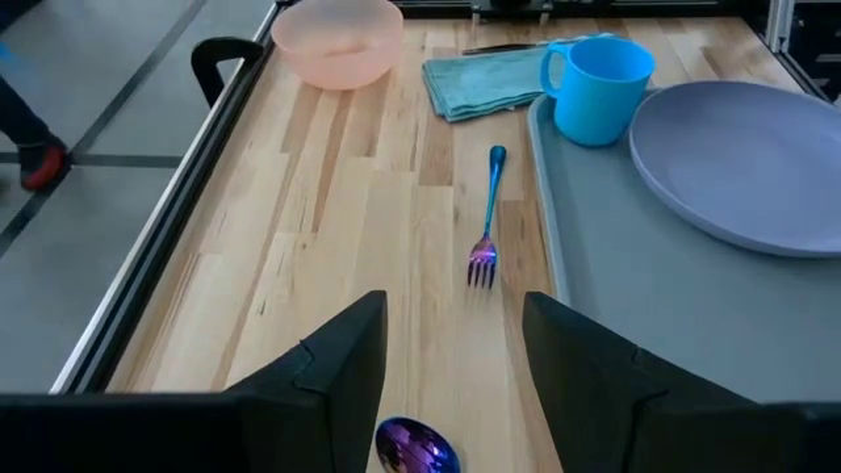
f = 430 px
### Is a leftward sweep from the image centre the one that risks meeting the blue cup?
no

### Suppose a fan blew on the blue cup from the side that faces the centre of the picture. Which way would it get pushed, left or right?
right

